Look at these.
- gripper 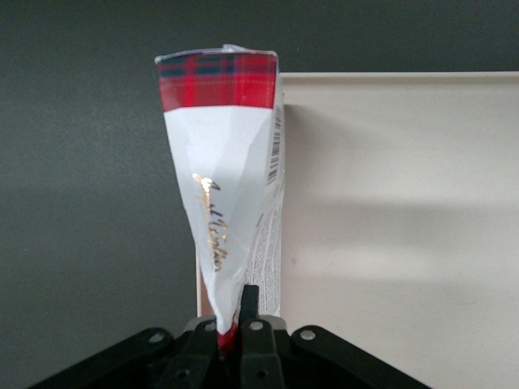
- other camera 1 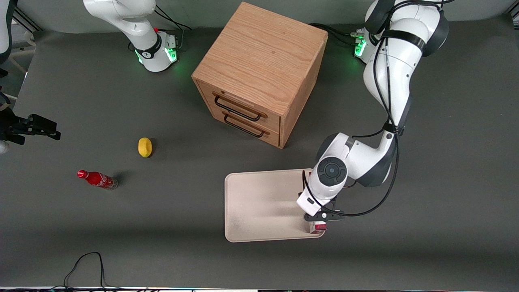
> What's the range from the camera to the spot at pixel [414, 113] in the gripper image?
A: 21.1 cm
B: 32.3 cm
A
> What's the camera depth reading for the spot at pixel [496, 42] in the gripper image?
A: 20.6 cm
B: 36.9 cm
A
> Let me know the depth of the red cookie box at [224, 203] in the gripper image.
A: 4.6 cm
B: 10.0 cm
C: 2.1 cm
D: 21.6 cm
B
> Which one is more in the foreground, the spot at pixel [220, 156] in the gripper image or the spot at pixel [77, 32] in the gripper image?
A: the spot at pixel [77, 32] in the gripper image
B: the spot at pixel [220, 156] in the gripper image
B
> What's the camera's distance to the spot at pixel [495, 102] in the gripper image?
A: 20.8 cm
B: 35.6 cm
A
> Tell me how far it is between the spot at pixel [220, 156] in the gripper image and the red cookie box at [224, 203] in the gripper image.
1.5 cm.
